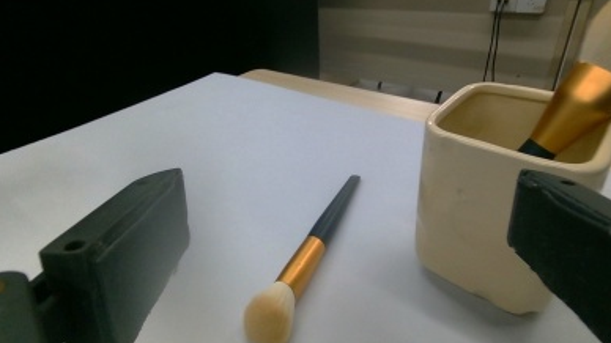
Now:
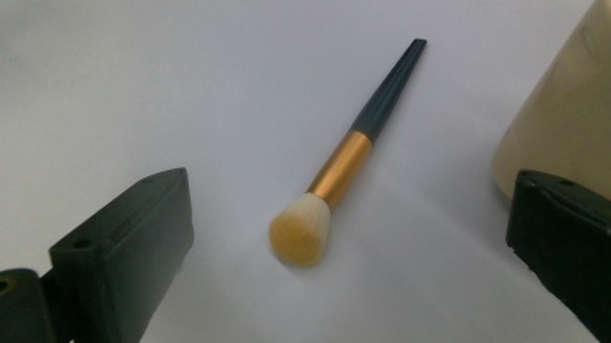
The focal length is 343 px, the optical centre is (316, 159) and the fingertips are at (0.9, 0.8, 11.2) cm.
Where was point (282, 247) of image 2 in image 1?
[256, 325]
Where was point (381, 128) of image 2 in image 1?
[332, 234]
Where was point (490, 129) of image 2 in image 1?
[410, 228]
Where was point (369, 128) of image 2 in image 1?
[322, 234]
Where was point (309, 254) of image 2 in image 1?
[278, 331]
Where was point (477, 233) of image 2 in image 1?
[416, 306]
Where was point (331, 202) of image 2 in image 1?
[295, 290]
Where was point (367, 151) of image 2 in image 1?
[322, 251]
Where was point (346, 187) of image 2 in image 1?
[307, 279]
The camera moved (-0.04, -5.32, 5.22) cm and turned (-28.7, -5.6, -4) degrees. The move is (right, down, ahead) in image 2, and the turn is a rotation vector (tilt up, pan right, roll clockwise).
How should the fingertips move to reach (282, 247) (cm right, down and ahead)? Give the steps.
In image 1: (256, 325)
Lens distortion: small
Without the rotation = (256, 325) rotated by (28.7, 5.6, 4) degrees = (290, 138)
Disparity in y = 138 - 247 = -109 px
Pixels from centre = 138 - 159 = -21 px
Depth = (focal length * move down - pixels from centre * move ahead) / disparity = (343 * (-5.32) - (-21) * 5.22) / (-109) = (-1824.76 - (-109.62)) / (-109) = -1715.14 / (-109) = 15.7 cm
Right of the camera = (x - centre x) * depth / focal length = (282 - 316) * 15.7 / 343 = -1.6 cm
Down from the camera = (y - centre y) * depth / focal length = (247 - 159) * 15.7 / 343 = 4.0 cm
From the fingertips = (right, down, depth) - fingertips = (-1.6, 4.0, 15.7) - (0.9, 0.8, 11.2) = (-2.5, 3.2, 4.5) cm
Between the fingers? no
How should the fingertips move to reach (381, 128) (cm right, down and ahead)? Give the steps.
In image 1: (332, 234)
Lens distortion: small
Without the rotation = (332, 234) rotated by (28.7, 5.6, 4) degrees = (368, 60)
Disparity in y = 60 - 128 = -68 px
Pixels from centre = 60 - 159 = -99 px
Depth = (focal length * move down - pixels from centre * move ahead) / disparity = (343 * (-5.32) - (-99) * 5.22) / (-68) = (-1824.76 - (-516.78)) / (-68) = -1307.98 / (-68) = 19.2 cm
Right of the camera = (x - centre x) * depth / focal length = (381 - 316) * 19.2 / 343 = 3.6 cm
Down from the camera = (y - centre y) * depth / focal length = (128 - 159) * 19.2 / 343 = -1.7 cm
From the fingertips = (right, down, depth) - fingertips = (3.6, -1.7, 19.2) - (0.9, 0.8, 11.2) = (2.7, -2.5, 8.0) cm
Between the fingers? no
